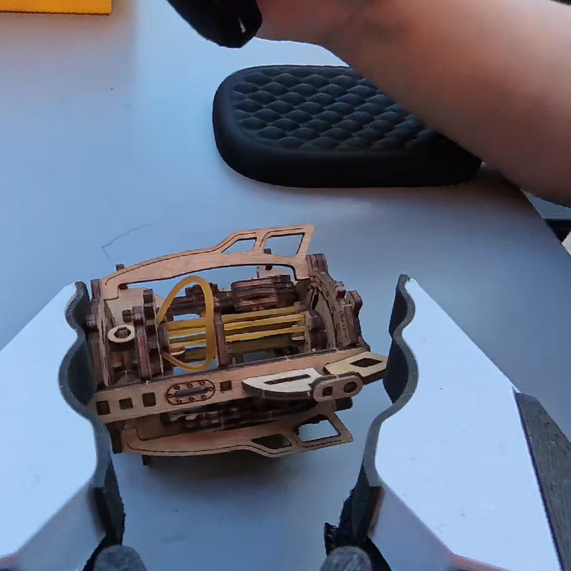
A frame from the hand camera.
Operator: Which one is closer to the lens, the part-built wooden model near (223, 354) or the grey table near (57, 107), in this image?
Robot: part-built wooden model
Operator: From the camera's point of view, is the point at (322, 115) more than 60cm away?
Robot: no
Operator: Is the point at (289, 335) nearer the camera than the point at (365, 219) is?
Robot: yes
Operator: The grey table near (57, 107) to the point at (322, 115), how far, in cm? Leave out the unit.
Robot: 18.5
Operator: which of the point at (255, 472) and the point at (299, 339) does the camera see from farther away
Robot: point at (255, 472)
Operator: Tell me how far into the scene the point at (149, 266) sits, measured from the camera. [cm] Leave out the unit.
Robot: 14.0
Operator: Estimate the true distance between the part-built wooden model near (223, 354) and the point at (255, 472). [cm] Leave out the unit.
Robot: 7.0
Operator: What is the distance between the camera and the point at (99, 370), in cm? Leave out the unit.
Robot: 11.6
